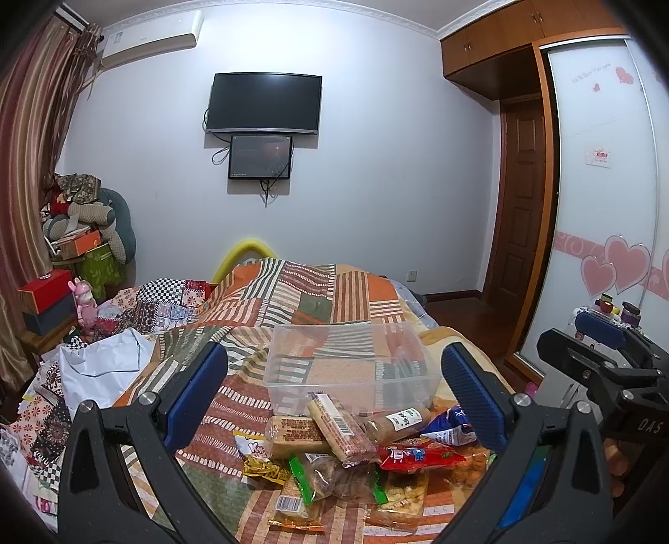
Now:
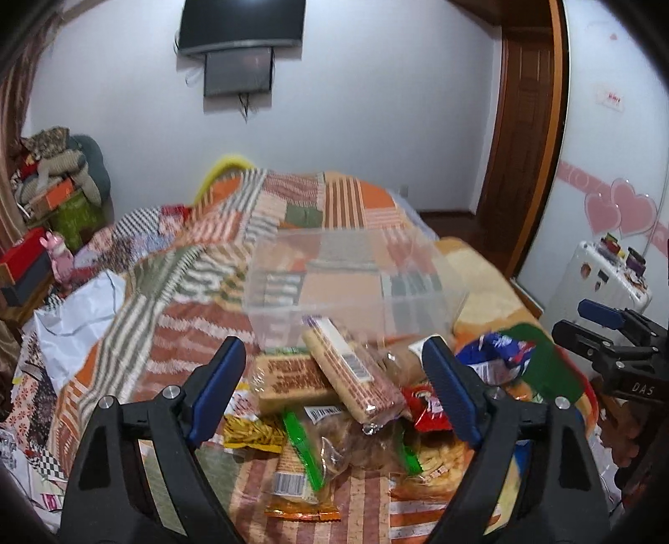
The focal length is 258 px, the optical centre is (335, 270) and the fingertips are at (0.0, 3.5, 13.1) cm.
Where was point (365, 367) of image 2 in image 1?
[349, 426]
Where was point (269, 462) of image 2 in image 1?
[275, 492]
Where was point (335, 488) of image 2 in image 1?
[323, 512]
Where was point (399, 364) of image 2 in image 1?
[376, 427]
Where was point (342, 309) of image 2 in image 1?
[340, 388]
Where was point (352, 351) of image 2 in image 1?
[341, 416]
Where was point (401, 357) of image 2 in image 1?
[379, 423]
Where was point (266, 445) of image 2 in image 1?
[274, 478]
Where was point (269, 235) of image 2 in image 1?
[284, 322]
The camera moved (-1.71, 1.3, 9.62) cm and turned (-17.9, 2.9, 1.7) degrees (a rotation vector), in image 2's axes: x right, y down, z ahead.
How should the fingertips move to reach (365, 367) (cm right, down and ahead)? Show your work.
Match in image 1: (349, 426)
Lens distortion: too large to triangulate
Depth by eye: about 18.3 cm
Right of the camera: about 2.2 cm
Down from the camera: about 7.3 cm
Offset = (right, down, depth) - fingertips = (2.2, 7.3, 18.3) - (0.0, 3.5, 13.1) = (2.2, 3.8, 5.2) cm
Between the fingers? no
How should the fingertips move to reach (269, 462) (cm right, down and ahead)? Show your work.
Match in image 1: (275, 492)
Lens distortion: too large to triangulate
Depth by eye: about 16.8 cm
Right of the camera: about -5.6 cm
Down from the camera: about 16.3 cm
Offset = (right, down, depth) - fingertips = (-5.6, 16.3, 16.8) - (0.0, 3.5, 13.1) = (-5.6, 12.8, 3.7) cm
Between the fingers? no
